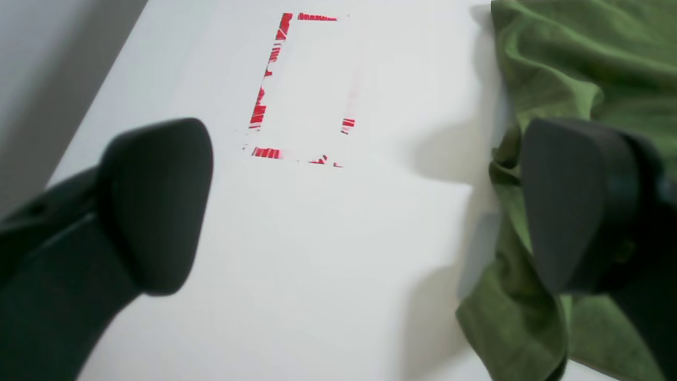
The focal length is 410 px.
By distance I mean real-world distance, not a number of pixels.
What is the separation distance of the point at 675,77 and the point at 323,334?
32.5 centimetres

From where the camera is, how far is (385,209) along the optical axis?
28.9 centimetres

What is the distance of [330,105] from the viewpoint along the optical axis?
33.4 cm

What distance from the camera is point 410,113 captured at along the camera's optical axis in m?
0.322

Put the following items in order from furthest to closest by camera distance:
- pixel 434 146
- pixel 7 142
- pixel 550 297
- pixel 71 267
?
pixel 7 142
pixel 434 146
pixel 550 297
pixel 71 267

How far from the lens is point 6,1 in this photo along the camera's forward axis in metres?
0.485

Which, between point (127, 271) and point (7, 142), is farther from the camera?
point (7, 142)

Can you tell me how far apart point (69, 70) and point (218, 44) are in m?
0.317

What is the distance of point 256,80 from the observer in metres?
0.354

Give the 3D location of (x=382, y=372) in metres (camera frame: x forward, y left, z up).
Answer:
(0.244, -0.027, -0.106)

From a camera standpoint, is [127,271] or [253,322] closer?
[127,271]

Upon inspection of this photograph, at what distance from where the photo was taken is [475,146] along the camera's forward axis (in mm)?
301

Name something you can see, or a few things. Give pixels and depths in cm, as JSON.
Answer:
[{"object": "red dashed rectangle", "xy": [305, 91], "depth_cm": 34.4}]

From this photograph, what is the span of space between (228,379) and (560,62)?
33.5 cm

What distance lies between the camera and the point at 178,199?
0.094 metres

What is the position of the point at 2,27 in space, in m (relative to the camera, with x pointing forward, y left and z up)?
(0.487, 0.375, 0.184)

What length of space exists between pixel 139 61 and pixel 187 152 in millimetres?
332

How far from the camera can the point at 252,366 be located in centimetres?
25.7
